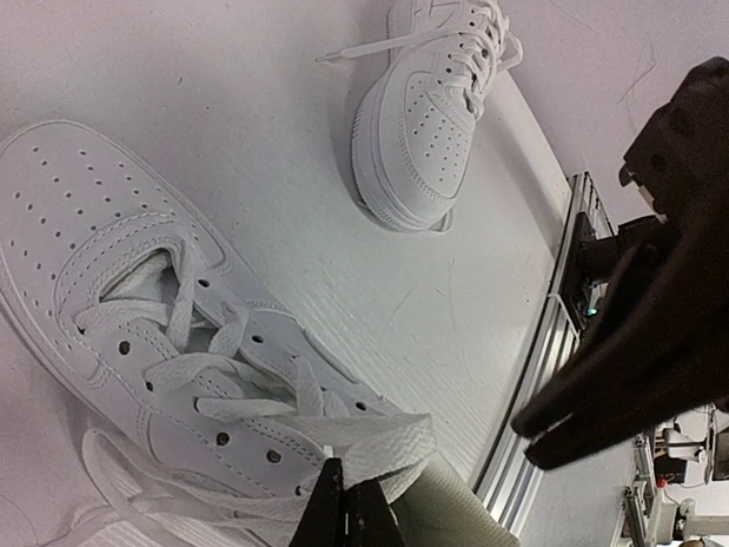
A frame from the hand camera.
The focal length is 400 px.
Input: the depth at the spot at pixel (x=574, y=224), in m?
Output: 0.547 m.
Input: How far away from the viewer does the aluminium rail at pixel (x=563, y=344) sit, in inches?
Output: 17.4 in.
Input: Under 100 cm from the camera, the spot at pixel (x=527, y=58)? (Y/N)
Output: Y.
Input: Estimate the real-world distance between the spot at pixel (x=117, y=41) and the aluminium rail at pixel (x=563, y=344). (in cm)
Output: 51.7 cm.
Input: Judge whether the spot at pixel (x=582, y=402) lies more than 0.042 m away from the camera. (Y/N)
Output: Y.
